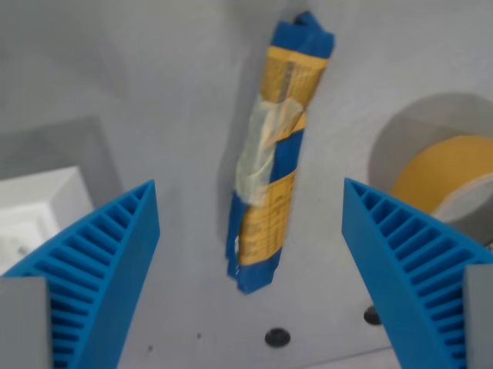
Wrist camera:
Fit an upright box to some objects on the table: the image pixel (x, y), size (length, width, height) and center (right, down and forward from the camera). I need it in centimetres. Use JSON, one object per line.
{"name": "blue and yellow packet", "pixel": [299, 52], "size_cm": [15.3, 3.3, 3.8], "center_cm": [1.3, -1.3, 25.8]}

